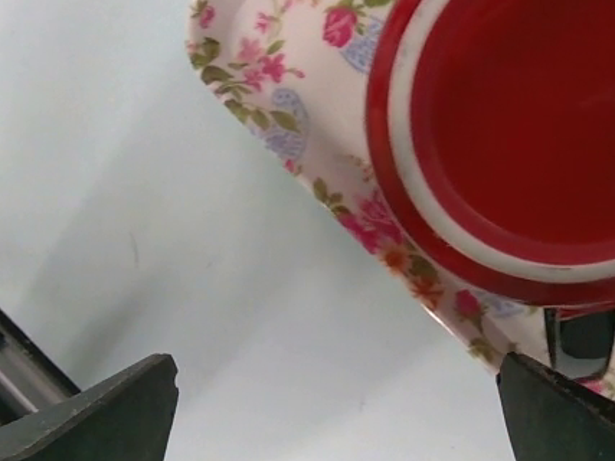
The red mug at (582, 113) right or left of gripper?
Right
Direction check: does moving the red mug at (582, 113) to the tray at (284, 25) mean going left or right in the image?
Left
To put the red mug at (582, 113) at the tray at (284, 25), which way in the frame must it move? Answer with up or down.
Up
With the camera as the reference point, is the tray at (284, 25) closer or farther than the red mug at (582, 113)?
Farther
